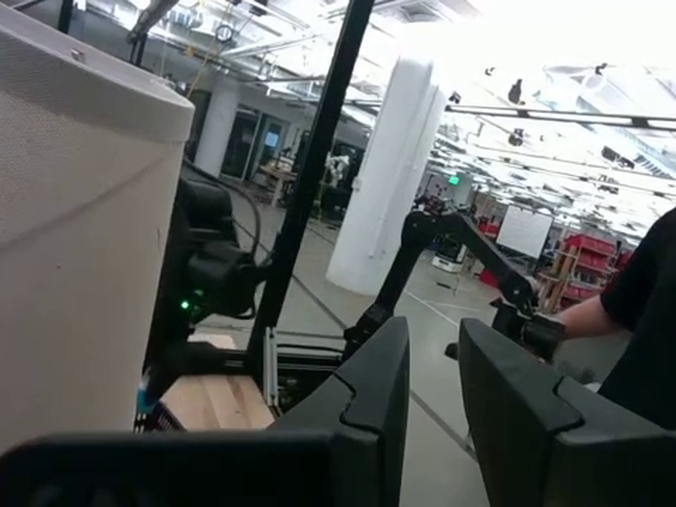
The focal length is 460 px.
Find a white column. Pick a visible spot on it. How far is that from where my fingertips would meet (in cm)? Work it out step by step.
Where the fingertips would meet: at (436, 338), depth ≈ 11.0 cm
White column: at (400, 141), depth ≈ 352.0 cm
Forward = object depth - fingertip depth = 352.0 - 11.0 = 341.0 cm
Right of the fingertips ≈ 4.2 cm
Down from the fingertips ≈ -91.8 cm
Straight-line distance = √(forward² + right² + down²) = √(341.0² + 4.2² + (-91.8)²) = 353.2 cm
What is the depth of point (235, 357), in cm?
86.5
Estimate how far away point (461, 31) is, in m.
3.683
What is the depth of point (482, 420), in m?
0.085
